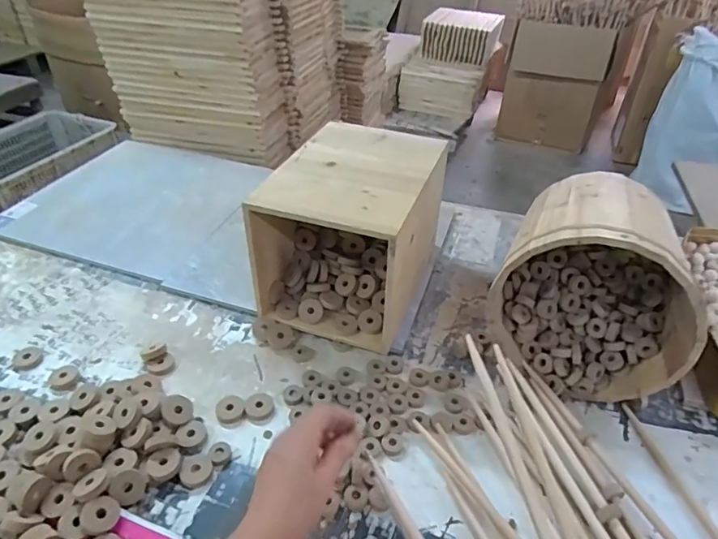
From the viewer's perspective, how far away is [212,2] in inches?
39.86

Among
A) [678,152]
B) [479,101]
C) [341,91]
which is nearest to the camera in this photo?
[341,91]

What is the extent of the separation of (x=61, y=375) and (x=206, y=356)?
0.18 metres

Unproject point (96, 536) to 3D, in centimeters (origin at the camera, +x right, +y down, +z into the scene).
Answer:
(-25.4, 25.9, 48.3)

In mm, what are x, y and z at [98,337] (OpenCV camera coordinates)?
(-368, 96, 703)

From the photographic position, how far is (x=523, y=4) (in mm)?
2156

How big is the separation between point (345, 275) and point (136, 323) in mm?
313

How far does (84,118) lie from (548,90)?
203.3cm

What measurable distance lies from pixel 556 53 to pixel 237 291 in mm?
2016

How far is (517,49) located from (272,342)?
81.63 inches

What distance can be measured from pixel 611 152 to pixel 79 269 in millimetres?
2371

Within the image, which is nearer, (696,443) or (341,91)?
(696,443)

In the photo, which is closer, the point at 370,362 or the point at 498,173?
the point at 370,362

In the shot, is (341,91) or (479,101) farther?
(479,101)

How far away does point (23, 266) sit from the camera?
2.670ft

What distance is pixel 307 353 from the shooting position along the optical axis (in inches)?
26.90

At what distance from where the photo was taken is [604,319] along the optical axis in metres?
0.63

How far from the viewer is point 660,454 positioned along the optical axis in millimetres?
566

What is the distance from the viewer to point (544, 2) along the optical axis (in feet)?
6.95

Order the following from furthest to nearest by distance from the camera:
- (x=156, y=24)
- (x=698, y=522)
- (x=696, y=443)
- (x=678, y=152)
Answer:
(x=678, y=152) → (x=156, y=24) → (x=696, y=443) → (x=698, y=522)

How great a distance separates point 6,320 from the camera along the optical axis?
722 mm

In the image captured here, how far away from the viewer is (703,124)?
1824mm

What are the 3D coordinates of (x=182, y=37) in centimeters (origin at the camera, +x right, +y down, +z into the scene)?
(-37.7, -49.6, 106.6)
